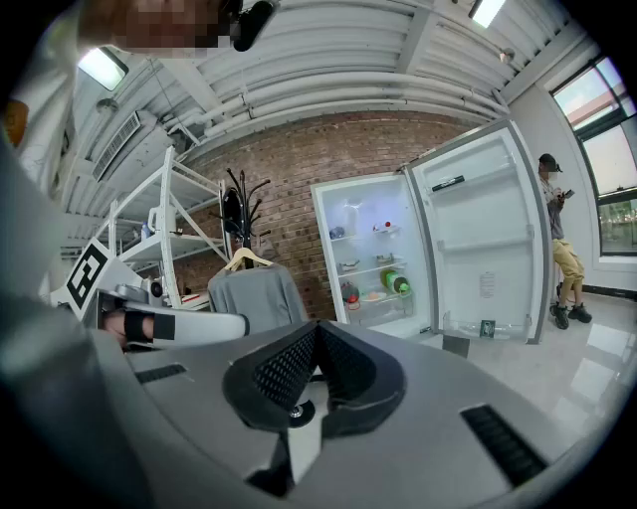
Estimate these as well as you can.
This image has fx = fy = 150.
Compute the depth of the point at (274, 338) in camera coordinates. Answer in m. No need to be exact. Maybe 0.08 m.
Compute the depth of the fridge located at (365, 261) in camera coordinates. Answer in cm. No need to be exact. The fridge located at (365, 261) sits about 106 cm away.
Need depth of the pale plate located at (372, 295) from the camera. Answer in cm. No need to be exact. 78 cm from the camera.
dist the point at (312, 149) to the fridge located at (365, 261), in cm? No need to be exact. Around 109 cm.
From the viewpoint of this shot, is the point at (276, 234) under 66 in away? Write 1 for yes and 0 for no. 1
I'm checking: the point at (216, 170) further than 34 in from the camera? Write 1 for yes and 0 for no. 1
